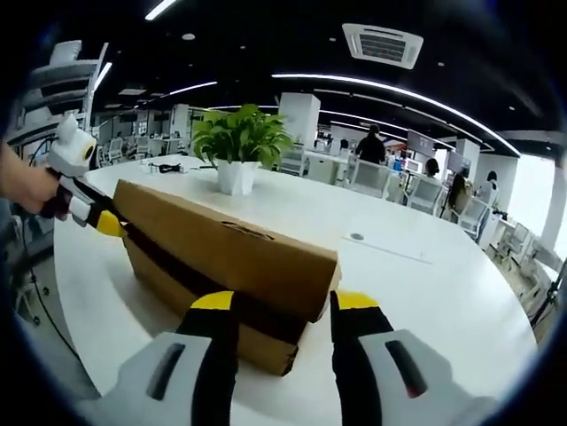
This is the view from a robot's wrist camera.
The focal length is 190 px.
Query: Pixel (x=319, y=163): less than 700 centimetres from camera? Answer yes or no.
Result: Yes
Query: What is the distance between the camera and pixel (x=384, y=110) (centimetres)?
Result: 453 centimetres
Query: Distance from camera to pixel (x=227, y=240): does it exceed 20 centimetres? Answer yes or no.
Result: No
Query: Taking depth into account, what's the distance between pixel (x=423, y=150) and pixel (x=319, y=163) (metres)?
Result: 1.89 metres
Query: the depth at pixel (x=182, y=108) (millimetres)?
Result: 5103 millimetres
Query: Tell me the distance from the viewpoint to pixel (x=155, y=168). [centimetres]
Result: 84 centimetres
